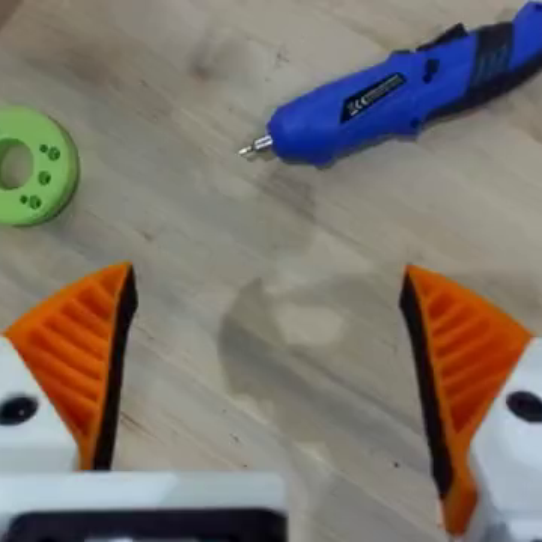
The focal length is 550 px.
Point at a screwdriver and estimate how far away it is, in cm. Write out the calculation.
Pixel: (438, 80)
Edge pixels: (385, 61), (417, 132)
Size in pixels = √((417 − 385)² + (132 − 61)²) = 78 px
True size ≈ 5.3 cm
Depth = focal length × true size ÷ size in pixels = 550 × 5.3 ÷ 78 = 37.4 cm
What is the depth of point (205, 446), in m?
0.418
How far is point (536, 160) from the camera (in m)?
0.402
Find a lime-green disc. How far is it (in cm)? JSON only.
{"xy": [23, 205], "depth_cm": 41.1}
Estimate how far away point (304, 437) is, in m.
0.413
